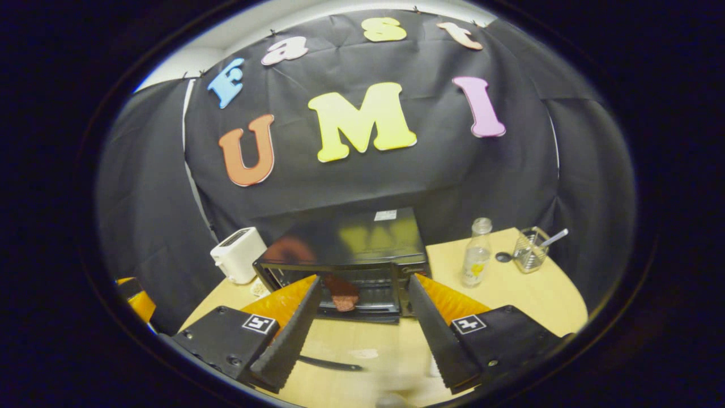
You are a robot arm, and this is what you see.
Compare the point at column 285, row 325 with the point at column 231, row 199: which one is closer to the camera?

It's the point at column 285, row 325.

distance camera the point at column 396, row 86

I'd say 52.0 cm.

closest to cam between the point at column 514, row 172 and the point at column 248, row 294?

The point at column 248, row 294.

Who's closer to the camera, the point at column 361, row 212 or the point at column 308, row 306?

The point at column 308, row 306.

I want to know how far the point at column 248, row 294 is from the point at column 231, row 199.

Straight line: 55.3 cm.

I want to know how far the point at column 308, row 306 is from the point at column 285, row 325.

Roughly 3.3 cm.

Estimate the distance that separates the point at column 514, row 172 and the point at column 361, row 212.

Around 67.1 cm, point to point.

